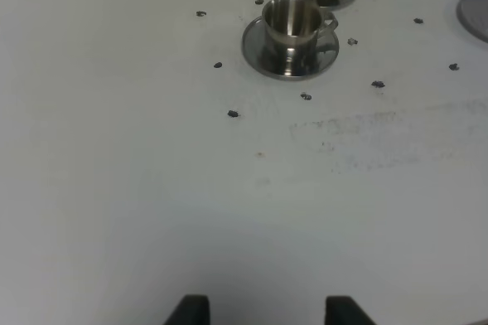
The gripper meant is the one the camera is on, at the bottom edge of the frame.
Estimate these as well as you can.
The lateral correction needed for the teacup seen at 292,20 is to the right.
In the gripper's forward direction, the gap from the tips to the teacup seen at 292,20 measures 39.6 centimetres.
